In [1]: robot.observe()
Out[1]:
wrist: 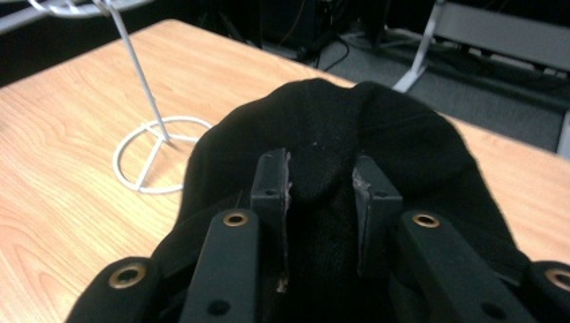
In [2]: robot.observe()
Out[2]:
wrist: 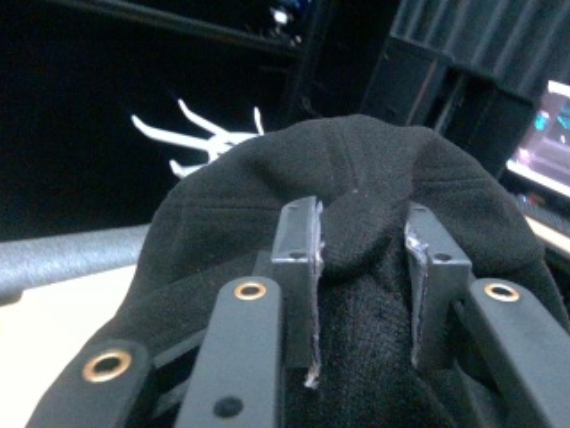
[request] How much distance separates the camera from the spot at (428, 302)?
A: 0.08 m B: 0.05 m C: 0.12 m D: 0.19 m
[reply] A: 0.08 m
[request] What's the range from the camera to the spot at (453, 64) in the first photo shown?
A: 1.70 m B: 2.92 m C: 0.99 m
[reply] A: 1.70 m
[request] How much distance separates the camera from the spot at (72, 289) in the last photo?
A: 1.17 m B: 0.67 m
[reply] B: 0.67 m
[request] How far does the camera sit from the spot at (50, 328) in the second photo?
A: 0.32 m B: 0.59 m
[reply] B: 0.59 m
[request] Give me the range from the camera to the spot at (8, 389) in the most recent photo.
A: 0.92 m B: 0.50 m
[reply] B: 0.50 m
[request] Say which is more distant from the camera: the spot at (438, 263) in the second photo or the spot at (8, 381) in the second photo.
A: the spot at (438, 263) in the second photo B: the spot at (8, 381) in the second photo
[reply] B: the spot at (8, 381) in the second photo
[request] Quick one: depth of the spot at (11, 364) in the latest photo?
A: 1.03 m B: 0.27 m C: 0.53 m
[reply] C: 0.53 m
